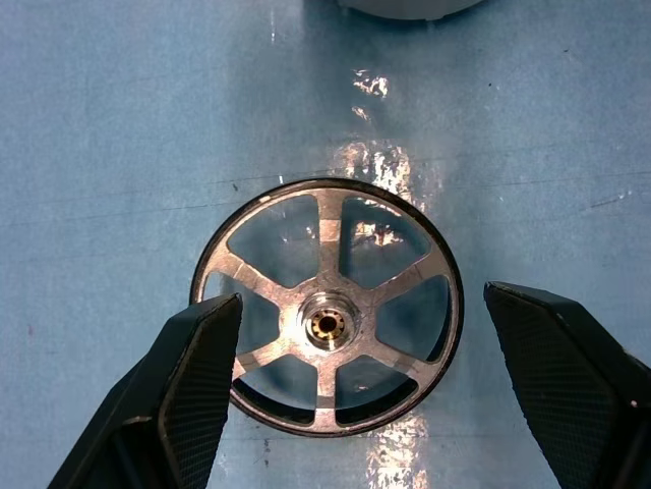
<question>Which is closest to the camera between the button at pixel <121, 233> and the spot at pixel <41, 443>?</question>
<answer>No button in view, so I can't say.</answer>
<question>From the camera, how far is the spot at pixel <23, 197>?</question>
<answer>15.9cm.</answer>
